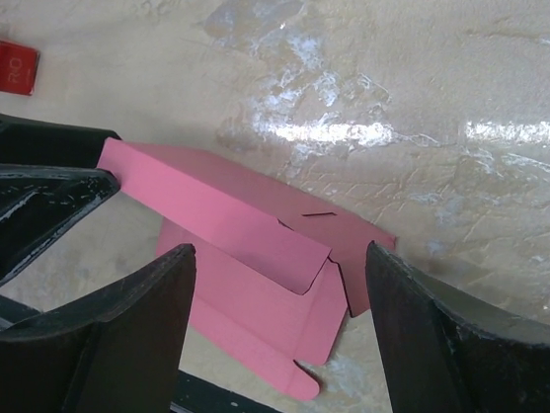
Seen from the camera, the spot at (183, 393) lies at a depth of 308 mm.
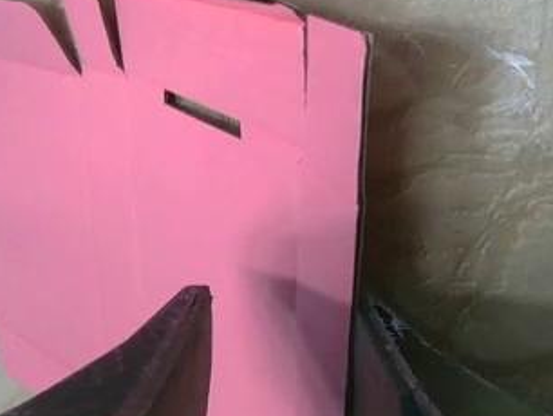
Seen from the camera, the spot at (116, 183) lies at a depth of 209 mm.
